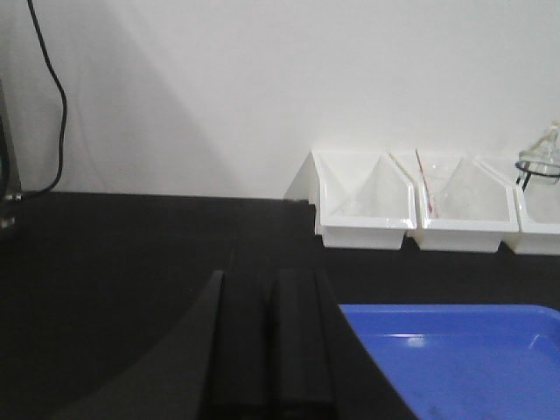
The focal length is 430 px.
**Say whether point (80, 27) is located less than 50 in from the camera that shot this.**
yes

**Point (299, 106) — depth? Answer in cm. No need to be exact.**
approximately 86 cm

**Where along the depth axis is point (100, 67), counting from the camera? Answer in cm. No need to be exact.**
approximately 83 cm

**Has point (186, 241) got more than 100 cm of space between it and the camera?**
no

